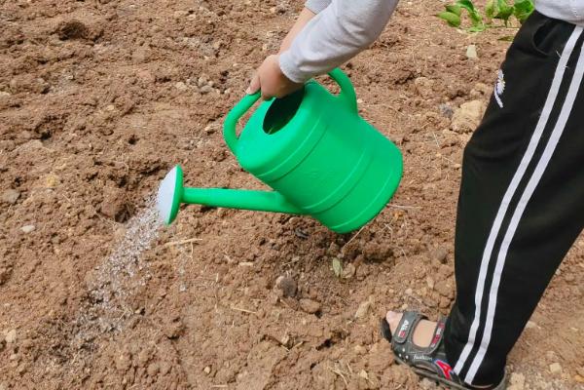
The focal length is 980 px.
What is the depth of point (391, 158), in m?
1.472
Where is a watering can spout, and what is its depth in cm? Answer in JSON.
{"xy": [215, 197], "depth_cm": 147.1}
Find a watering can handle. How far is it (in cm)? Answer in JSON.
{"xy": [255, 97], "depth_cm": 137.4}
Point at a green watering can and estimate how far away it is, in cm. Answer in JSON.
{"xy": [303, 161], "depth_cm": 138.3}
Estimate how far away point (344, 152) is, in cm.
141.2
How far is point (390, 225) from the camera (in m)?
1.755
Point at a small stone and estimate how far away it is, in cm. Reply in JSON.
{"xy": [467, 116], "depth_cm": 199.8}
